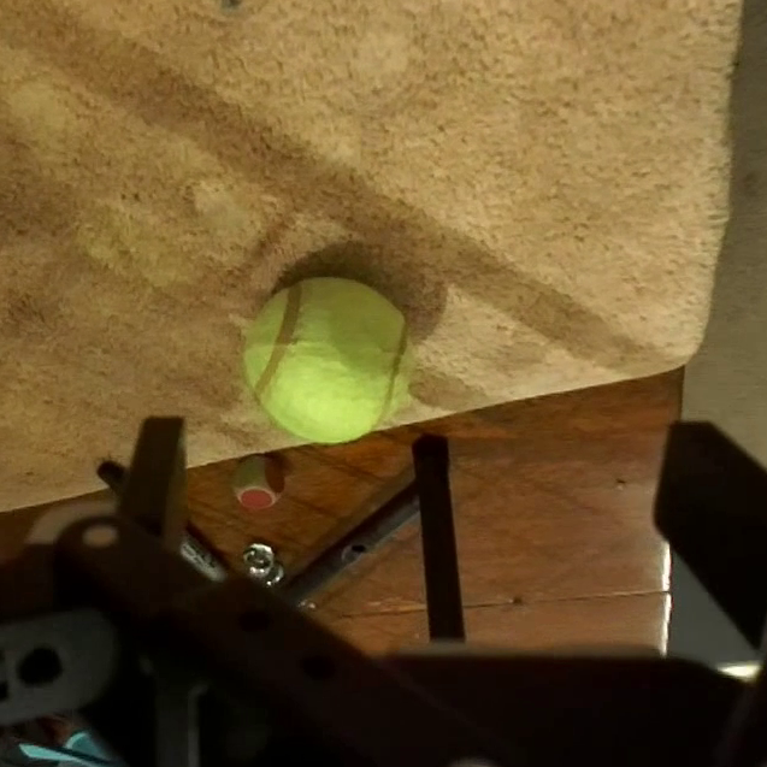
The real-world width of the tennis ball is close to 2.4 inches.
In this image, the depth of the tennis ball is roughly 12.1 inches.
